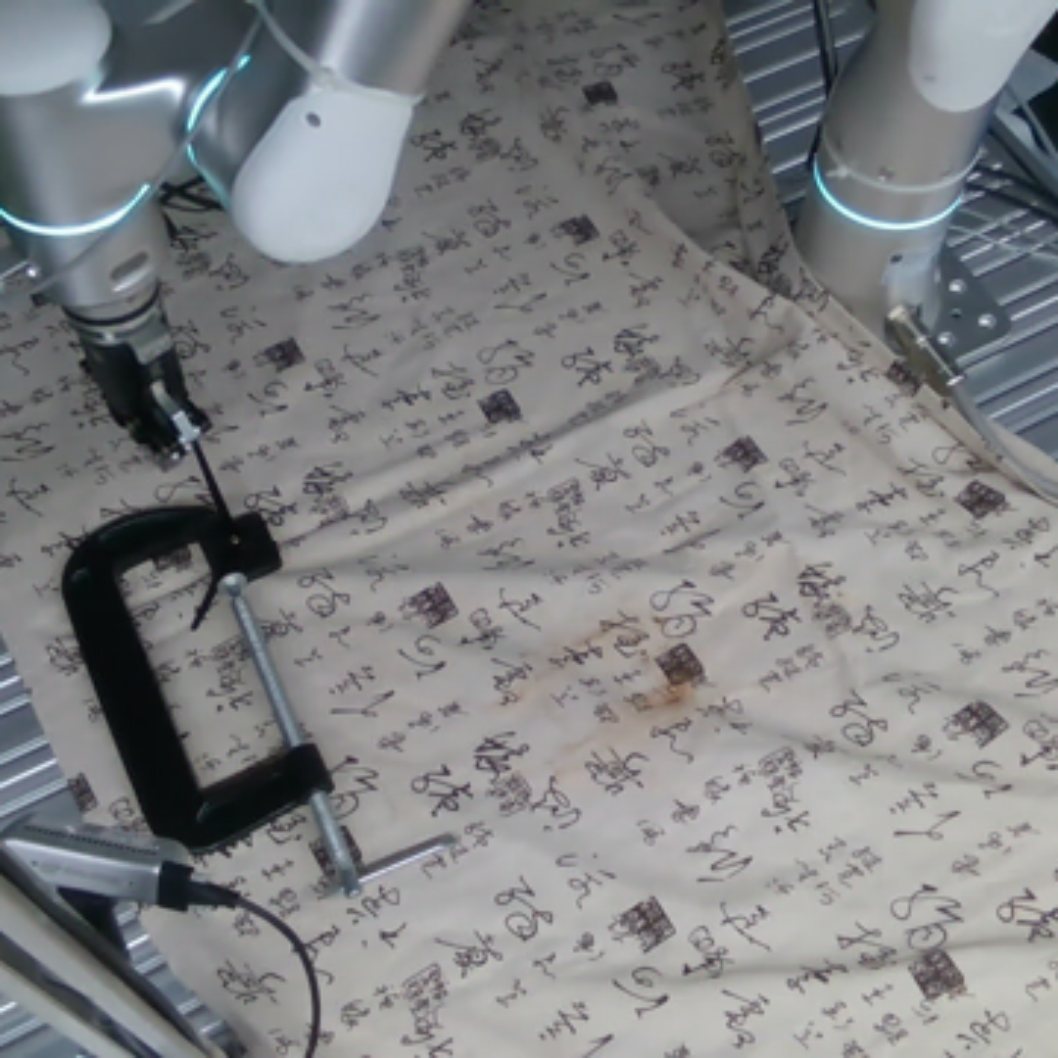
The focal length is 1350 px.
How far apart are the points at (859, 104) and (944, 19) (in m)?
0.126
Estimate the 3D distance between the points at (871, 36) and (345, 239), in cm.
43.9
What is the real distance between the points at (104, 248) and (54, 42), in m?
0.156
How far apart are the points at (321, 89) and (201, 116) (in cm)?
9.1
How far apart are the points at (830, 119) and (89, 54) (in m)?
0.579
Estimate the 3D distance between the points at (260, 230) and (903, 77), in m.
0.489
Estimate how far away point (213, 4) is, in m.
0.794
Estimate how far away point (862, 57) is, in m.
1.004
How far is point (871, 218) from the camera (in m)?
1.094
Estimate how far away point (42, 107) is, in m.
0.757
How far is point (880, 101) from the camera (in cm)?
100.2
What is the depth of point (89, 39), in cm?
74.6
